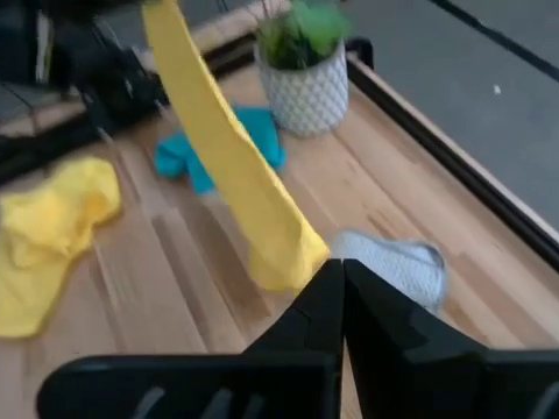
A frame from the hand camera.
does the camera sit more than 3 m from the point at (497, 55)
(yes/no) no
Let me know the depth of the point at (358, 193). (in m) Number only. 0.541
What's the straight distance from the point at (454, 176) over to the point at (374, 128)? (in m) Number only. 0.149
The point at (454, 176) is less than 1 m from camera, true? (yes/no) yes
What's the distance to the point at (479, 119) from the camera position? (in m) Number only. 1.732
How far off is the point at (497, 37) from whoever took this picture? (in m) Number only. 2.001
